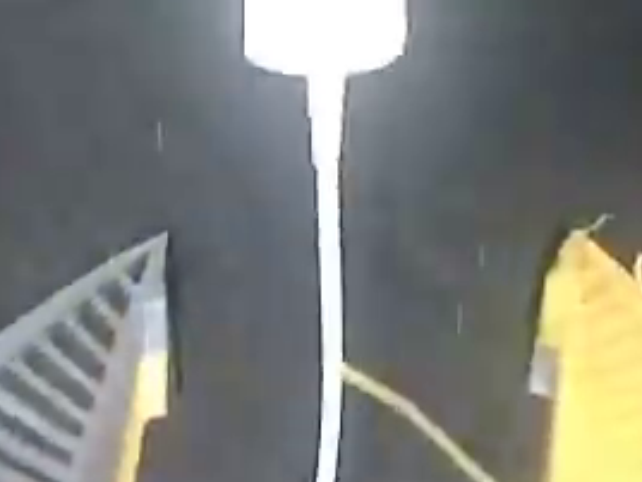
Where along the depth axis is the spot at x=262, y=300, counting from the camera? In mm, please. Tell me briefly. 187 mm, roughly.
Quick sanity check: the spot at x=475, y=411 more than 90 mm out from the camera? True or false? true
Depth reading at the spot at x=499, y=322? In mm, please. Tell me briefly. Close to 186 mm.
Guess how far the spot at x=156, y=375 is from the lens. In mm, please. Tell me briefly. About 120 mm.
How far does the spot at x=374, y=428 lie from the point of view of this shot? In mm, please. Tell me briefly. About 197 mm.
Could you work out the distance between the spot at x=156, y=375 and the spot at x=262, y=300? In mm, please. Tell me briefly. About 67 mm.
